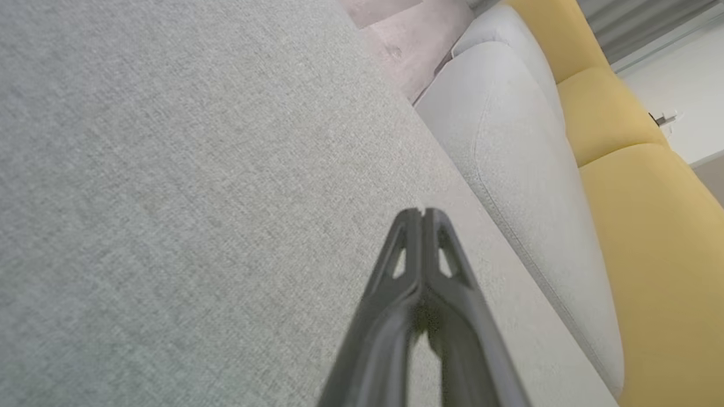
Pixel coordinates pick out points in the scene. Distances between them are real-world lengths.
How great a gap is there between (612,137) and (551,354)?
149.9 cm

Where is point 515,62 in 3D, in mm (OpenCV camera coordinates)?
(478, -440, 1281)

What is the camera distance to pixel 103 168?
0.150 meters

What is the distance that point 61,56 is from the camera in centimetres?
15.8

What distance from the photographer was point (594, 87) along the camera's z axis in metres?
2.100

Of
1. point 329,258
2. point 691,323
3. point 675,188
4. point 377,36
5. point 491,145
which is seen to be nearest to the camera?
point 329,258

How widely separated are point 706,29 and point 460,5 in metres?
1.676

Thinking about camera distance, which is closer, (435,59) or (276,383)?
(276,383)

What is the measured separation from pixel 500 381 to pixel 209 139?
15.9 cm

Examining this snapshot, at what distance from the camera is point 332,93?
279mm

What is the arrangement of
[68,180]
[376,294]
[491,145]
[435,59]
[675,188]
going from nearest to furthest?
1. [376,294]
2. [68,180]
3. [491,145]
4. [675,188]
5. [435,59]

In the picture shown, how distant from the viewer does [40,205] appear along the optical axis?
133mm

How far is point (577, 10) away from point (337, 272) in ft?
9.248

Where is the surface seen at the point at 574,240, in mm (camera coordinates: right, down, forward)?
(381, 67, 734)

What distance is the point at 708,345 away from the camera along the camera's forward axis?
28.30 inches

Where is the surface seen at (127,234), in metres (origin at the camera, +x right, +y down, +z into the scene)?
(-0.074, 0.010, 0.146)

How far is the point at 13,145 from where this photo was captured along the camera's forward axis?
135 millimetres

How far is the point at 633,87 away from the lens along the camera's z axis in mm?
2564

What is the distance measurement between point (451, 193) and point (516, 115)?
58.3cm

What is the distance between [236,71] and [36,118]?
9.4 centimetres

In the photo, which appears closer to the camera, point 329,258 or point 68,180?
point 68,180

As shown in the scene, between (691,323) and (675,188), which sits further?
(675,188)

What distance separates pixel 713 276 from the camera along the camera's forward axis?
0.822 m
